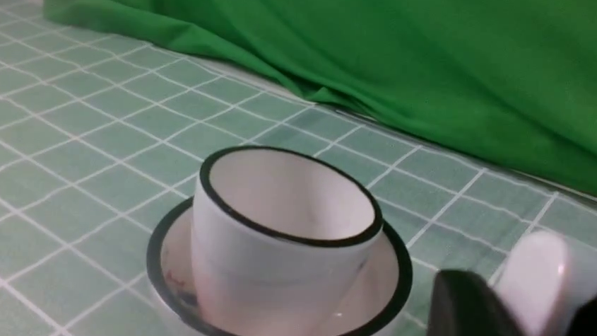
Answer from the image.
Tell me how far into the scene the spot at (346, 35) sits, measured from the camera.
51.2 cm

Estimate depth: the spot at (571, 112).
42.5 cm

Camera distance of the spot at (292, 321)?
25.3 cm

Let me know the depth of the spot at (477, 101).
46.6 cm

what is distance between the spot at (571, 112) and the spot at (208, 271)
28.4 cm

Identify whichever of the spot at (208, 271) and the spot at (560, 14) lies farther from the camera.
The spot at (560, 14)

